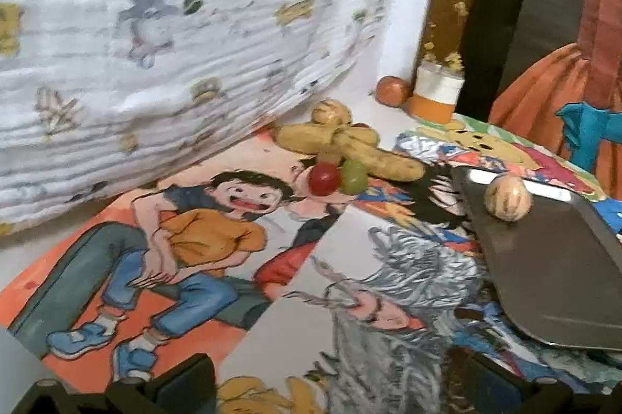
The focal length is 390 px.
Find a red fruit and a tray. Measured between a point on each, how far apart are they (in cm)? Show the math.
Red fruit: pixel (324, 177), depth ~ 33.8 cm
Tray: pixel (566, 279), depth ~ 31.3 cm
Difference across the image ~ 23.9 cm
Depth difference = 33.8 - 31.3 = 2.5 cm
Total distance = sqrt(difference across the image**2 + depth difference**2) = sqrt(23.9**2 + 2.5**2) = 24.0 cm
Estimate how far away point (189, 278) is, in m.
0.228
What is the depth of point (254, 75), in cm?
31.9
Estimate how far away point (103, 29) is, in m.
0.165
